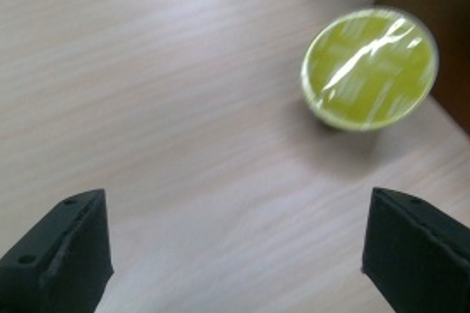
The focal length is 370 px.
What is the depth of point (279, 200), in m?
0.17
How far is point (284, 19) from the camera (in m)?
0.22
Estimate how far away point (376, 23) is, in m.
0.15
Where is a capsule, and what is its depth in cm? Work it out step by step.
Position in the image: (370, 69)
Edges: (348, 13), (390, 124)
Span in pixels = sqrt((390 - 348)**2 + (124 - 13)**2) = 119 px
Actual span ~ 5.2 cm
Distance = focal length * actual span / span in pixels = 370 * 5.2 / 119 = 16.2 cm
